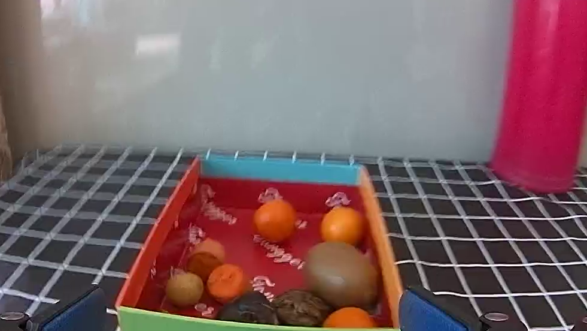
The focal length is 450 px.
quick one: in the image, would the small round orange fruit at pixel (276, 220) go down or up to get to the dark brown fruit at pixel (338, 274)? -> down
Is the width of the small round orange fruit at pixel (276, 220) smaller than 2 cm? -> No
